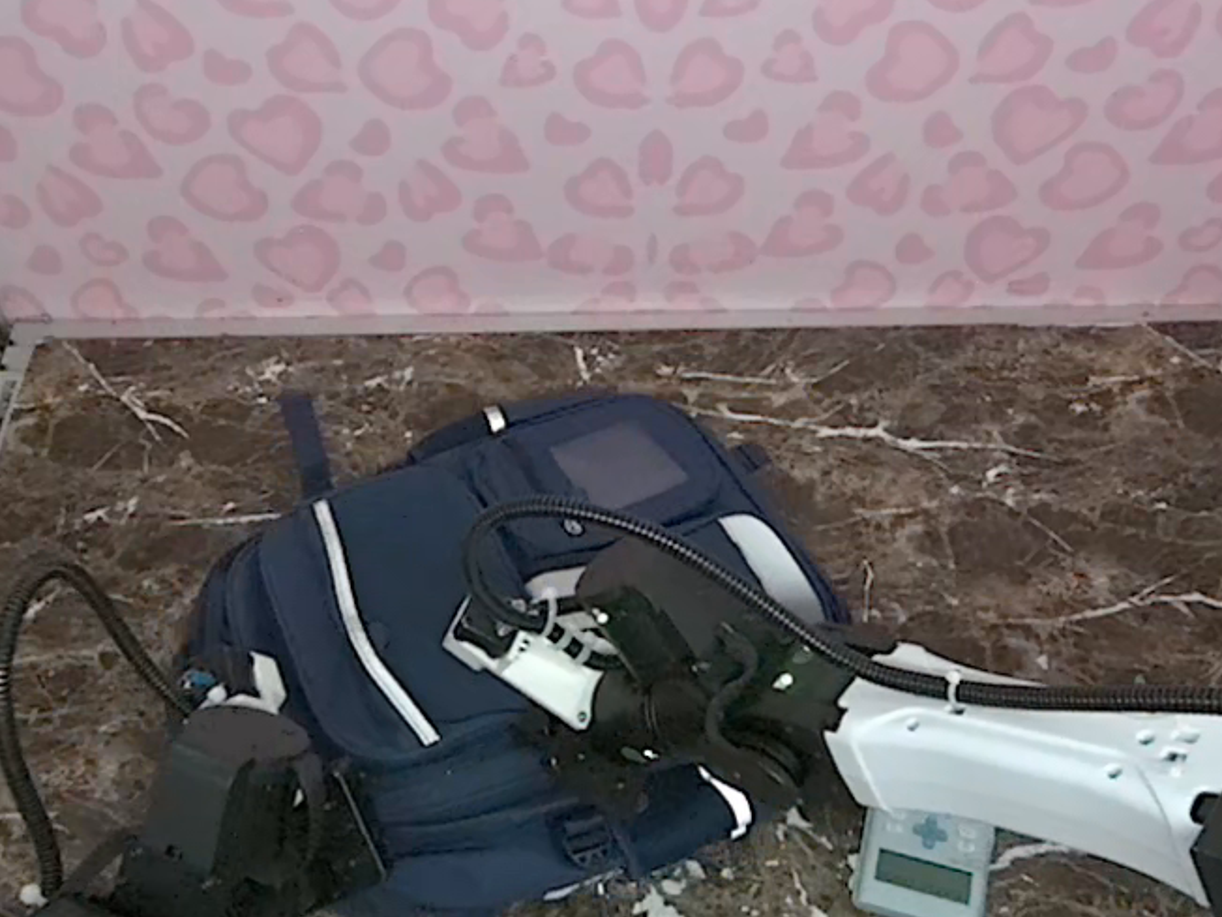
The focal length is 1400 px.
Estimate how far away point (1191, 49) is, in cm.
106.7
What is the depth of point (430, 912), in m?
0.885
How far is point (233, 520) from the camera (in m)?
1.103
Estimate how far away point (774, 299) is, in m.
1.253
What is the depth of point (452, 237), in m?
1.201
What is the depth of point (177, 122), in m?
1.112
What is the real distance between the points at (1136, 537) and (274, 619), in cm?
65.6
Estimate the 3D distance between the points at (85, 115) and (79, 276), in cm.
17.8
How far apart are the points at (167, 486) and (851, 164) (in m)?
0.611
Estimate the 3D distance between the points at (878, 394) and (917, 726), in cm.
61.8
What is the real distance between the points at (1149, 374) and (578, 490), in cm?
52.6
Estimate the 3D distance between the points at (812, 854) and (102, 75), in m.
0.774
